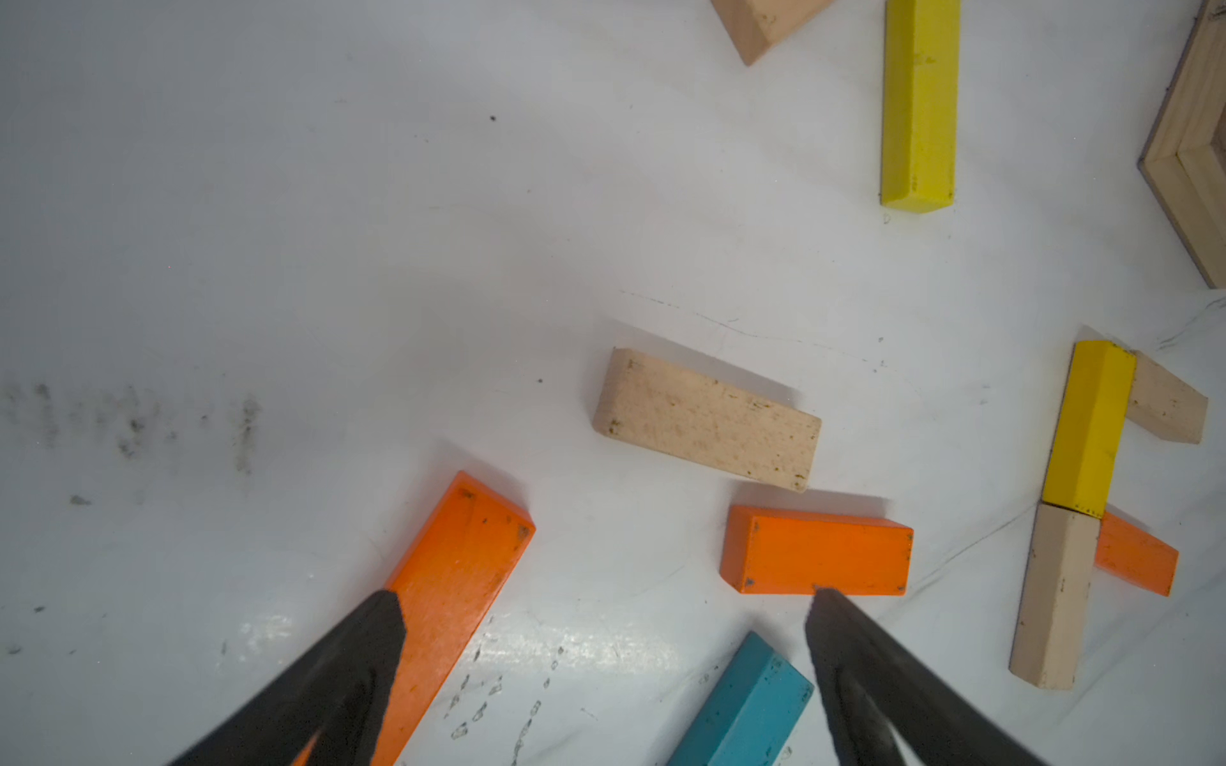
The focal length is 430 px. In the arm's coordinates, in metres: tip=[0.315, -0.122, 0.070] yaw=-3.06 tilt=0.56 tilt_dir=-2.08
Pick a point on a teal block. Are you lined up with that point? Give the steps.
Teal block: pixel (741, 708)
Where the gripper would land: (551, 524)
Error right in the picture ≈ 0.070 m
Error up in the picture ≈ -0.069 m
Picture right, in the arm's axes = (cos(yaw), sin(yaw)) = (cos(-3.06), sin(-3.06)) = (-0.997, -0.082)
Picture up, in the arm's axes = (-sin(yaw), cos(yaw)) = (0.082, -0.997)
Move = error right × picture right + error up × picture up = 0.070 × (-0.997, -0.082) + (-0.069) × (0.082, -0.997) = (-0.075, 0.063) m
Goal = tip + move = (0.315, -0.122) + (-0.075, 0.063) = (0.240, -0.059) m
Distance to move = √((-0.075)² + 0.063²) = 0.098 m
Lined up (within 0.02 m)? 0.098 ≥ 0.02, so no
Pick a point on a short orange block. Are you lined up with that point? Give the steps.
Short orange block: pixel (820, 549)
Where the gripper would land: (551, 524)
Error right in the picture ≈ 0.106 m
Error up in the picture ≈ -0.017 m
Picture right, in the arm's axes = (cos(yaw), sin(yaw)) = (cos(-3.06), sin(-3.06)) = (-0.997, -0.082)
Picture up, in the arm's axes = (-sin(yaw), cos(yaw)) = (0.082, -0.997)
Move = error right × picture right + error up × picture up = 0.106 × (-0.997, -0.082) + (-0.017) × (0.082, -0.997) = (-0.107, 0.008) m
Goal = tip + move = (0.315, -0.122) + (-0.107, 0.008) = (0.208, -0.114) m
Distance to move = √((-0.107)² + 0.008²) = 0.107 m
Lined up (within 0.02 m)? 0.107 ≥ 0.02, so no
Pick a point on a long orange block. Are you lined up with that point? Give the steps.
Long orange block: pixel (458, 572)
Where the gripper would land: (551, 524)
Error right in the picture ≈ -0.031 m
Error up in the picture ≈ -0.004 m
Picture right, in the arm's axes = (cos(yaw), sin(yaw)) = (cos(-3.06), sin(-3.06)) = (-0.997, -0.082)
Picture up, in the arm's axes = (-sin(yaw), cos(yaw)) = (0.082, -0.997)
Move = error right × picture right + error up × picture up = -0.031 × (-0.997, -0.082) + (-0.004) × (0.082, -0.997) = (0.031, 0.007) m
Goal = tip + move = (0.315, -0.122) + (0.031, 0.007) = (0.346, -0.115) m
Distance to move = √(0.031² + 0.007²) = 0.032 m
Lined up (within 0.02 m)? 0.032 ≥ 0.02, so no
